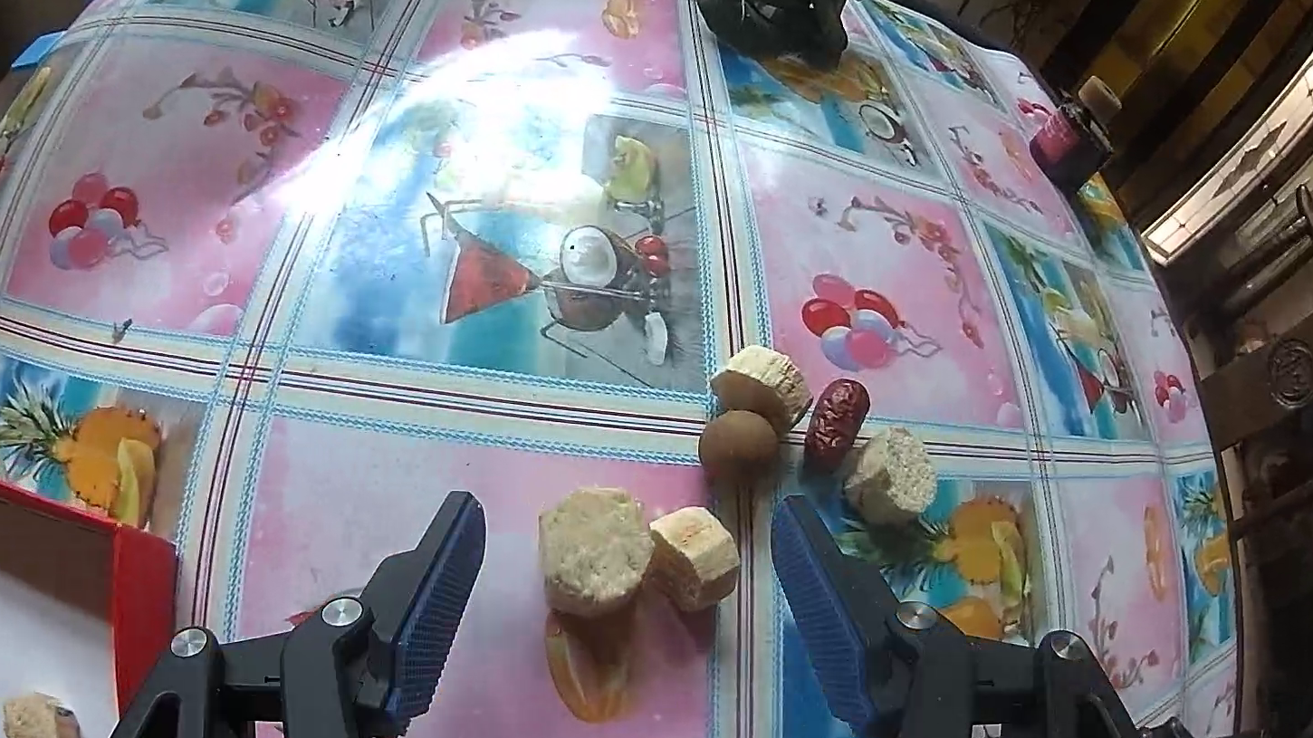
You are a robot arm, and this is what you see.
### Suppose the image is rotated 180 degrees. Which of the dark red jar near x=1068, y=130 or the smaller chunk near x=694, y=567 would end up nearer the top edge?
the smaller chunk

### Relative to the large beige chunk near x=589, y=551, does the dark red jar near x=1068, y=130 belong to the background or the foreground of the shot?
the background

### If the two vertical halves of the frame changed places, would the dark red jar near x=1068, y=130 be found to the right of the centre line?
no

### A tray lid slides in from the camera's right side. Which is hidden first: the red date near x=835, y=413 or the dark red jar near x=1068, y=130?
the dark red jar

### Imagine a barrier running down the right edge of the frame. Which would be nearer to it sideways, the red date near x=835, y=413 or the large beige chunk near x=589, y=551?
the red date

### If this photo were converted to a disparity image with closer points shown lighter, which would be darker, the red date near x=835, y=413 or the dark red jar near x=1068, y=130?
the dark red jar

